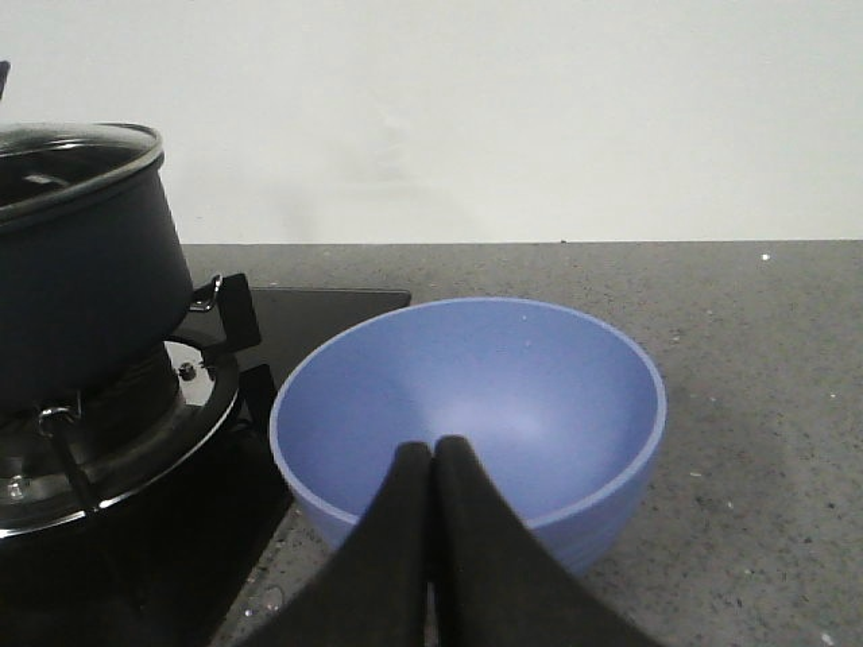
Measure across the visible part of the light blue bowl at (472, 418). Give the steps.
Real span ≈ 14.0 cm
Edges: (272, 409), (659, 446)
Span in the image = √((659 - 272)² + (446 - 409)²) = 389 px
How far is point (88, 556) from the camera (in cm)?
29.3
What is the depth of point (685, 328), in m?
0.415
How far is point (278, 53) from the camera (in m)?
0.542
